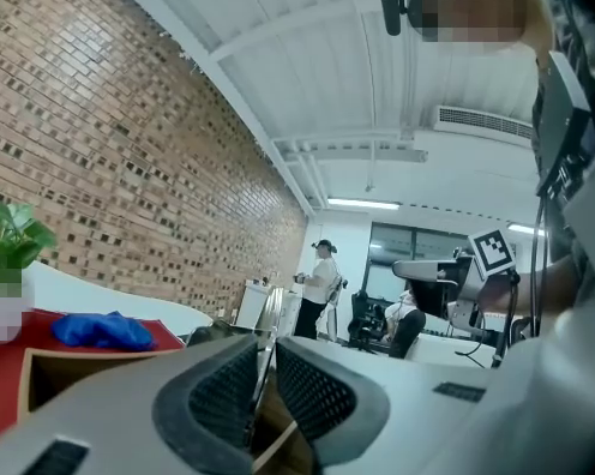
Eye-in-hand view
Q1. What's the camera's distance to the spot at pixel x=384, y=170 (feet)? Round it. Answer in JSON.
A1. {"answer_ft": 11}

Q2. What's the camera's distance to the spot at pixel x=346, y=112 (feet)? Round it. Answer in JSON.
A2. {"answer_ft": 8}

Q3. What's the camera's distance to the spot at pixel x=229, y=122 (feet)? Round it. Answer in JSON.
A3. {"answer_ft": 6}

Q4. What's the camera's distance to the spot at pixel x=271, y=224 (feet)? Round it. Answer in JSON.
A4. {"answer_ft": 11}

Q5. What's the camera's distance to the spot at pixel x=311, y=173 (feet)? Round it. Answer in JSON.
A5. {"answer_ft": 12}

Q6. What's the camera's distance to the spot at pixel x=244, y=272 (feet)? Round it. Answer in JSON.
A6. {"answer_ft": 9}

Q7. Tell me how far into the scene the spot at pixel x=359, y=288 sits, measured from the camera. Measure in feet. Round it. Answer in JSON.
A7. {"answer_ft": 15}

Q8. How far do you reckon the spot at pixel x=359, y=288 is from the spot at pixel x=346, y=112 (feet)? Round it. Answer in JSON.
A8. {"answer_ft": 13}

